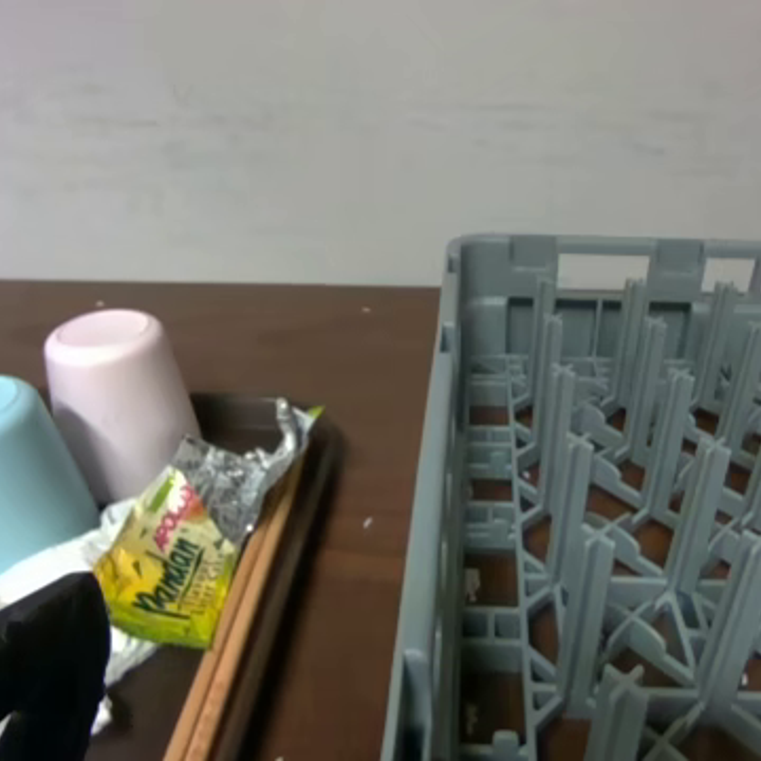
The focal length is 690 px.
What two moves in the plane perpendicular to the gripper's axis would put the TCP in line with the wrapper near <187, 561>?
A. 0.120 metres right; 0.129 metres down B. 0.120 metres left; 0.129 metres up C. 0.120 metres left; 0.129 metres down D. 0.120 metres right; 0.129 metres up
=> C. 0.120 metres left; 0.129 metres down
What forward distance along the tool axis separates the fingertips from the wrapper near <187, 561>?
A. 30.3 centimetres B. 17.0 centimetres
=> B. 17.0 centimetres
